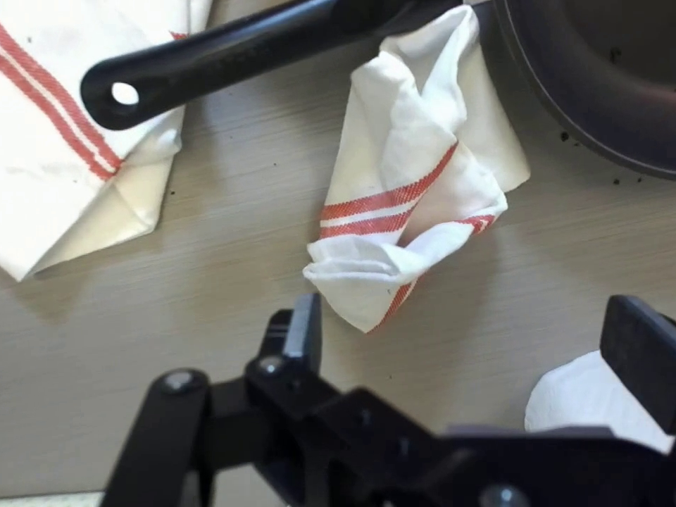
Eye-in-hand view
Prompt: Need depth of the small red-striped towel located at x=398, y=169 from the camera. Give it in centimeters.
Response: Maybe 27 cm.

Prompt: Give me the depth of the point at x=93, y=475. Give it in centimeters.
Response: It's roughly 49 cm from the lens.

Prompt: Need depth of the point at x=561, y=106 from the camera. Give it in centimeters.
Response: Looks like 26 cm.

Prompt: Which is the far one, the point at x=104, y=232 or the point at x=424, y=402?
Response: The point at x=424, y=402 is farther.

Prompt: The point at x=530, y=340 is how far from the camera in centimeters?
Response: Its depth is about 42 cm.

